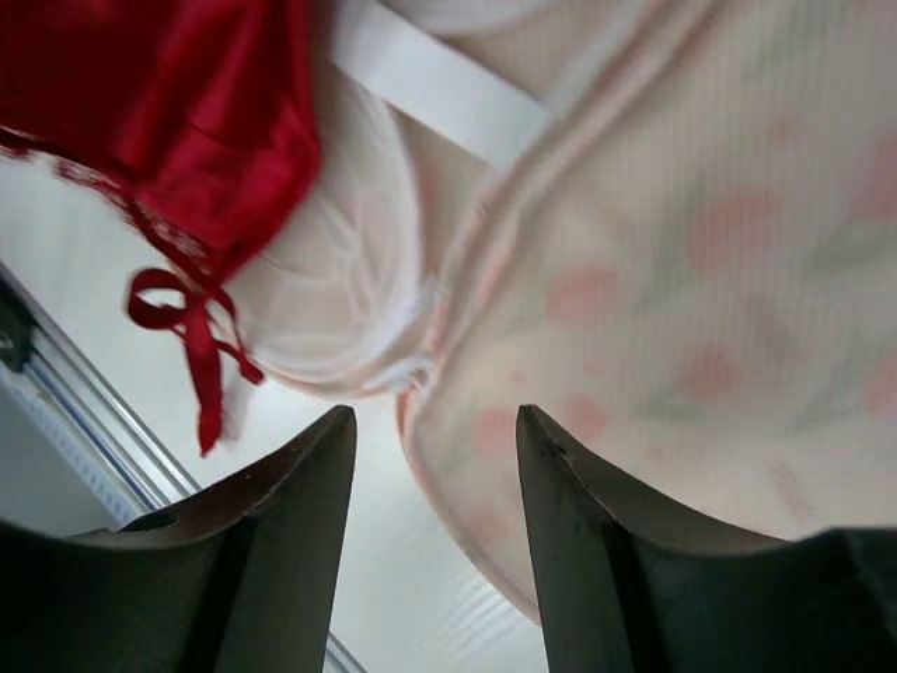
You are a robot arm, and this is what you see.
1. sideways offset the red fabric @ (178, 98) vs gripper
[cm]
left by 9.7 cm
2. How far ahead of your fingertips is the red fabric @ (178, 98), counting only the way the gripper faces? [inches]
roughly 4.7 in
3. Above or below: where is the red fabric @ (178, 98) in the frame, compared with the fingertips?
above
